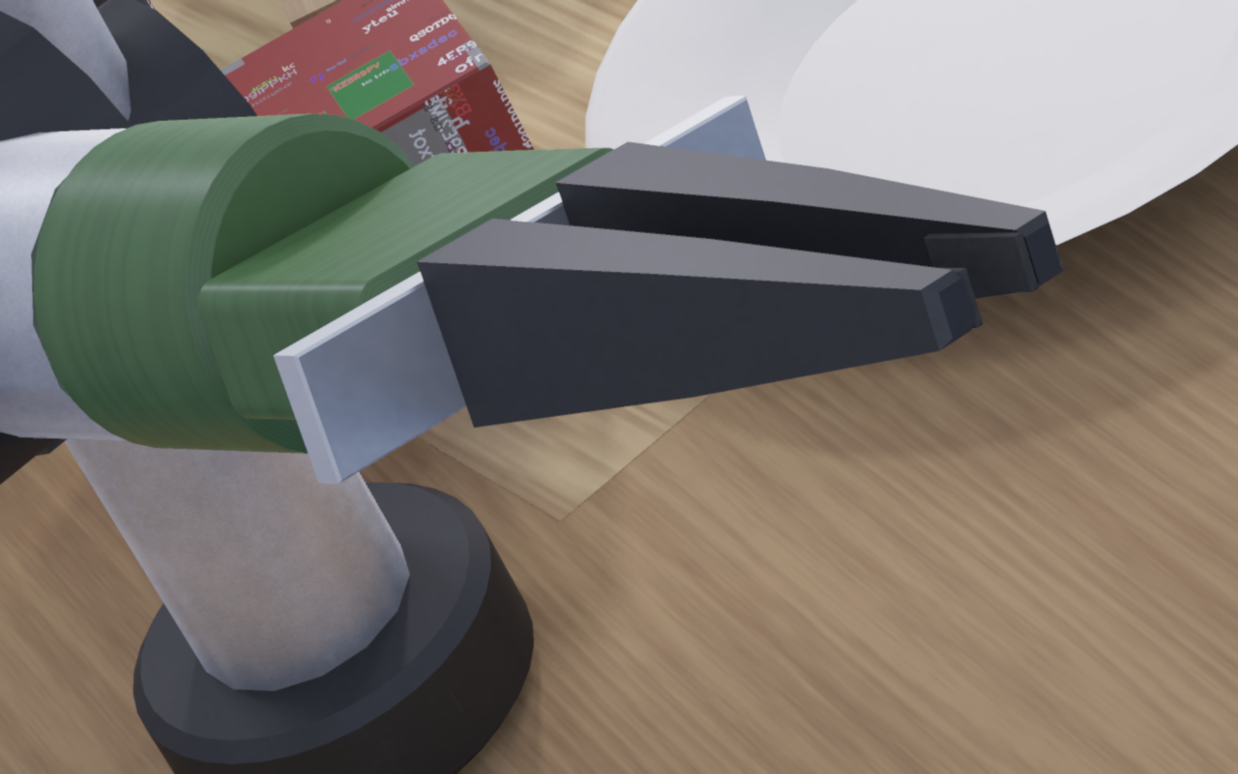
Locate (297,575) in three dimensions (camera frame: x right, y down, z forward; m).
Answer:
(-0.076, 0.044, 1.124)

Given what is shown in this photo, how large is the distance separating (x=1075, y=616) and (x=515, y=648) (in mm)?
141

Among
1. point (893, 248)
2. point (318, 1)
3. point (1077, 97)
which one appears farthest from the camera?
point (318, 1)

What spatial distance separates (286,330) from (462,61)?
0.467 m

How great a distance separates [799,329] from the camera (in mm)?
709

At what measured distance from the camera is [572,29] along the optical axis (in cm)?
138.2

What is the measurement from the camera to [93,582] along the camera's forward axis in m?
1.268

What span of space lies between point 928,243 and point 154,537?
43.4 centimetres

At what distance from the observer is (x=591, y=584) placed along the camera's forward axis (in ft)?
3.885

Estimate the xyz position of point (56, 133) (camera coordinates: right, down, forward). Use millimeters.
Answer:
(-103, -46, 873)

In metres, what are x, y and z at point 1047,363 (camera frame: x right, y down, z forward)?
(0.106, -0.006, 1.179)

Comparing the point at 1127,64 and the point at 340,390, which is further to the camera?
the point at 1127,64

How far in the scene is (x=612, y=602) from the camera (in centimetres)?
117.6

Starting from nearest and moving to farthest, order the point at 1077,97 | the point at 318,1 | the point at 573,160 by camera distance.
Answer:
1. the point at 573,160
2. the point at 1077,97
3. the point at 318,1

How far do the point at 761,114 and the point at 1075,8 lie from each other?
90mm

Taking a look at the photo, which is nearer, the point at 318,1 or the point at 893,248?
the point at 893,248

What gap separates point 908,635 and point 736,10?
0.266m

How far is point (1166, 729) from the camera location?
1.064 m

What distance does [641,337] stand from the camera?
73.0cm

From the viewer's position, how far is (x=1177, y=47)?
1.251 meters

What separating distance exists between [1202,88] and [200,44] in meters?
0.360

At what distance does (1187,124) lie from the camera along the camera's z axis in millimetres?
1218
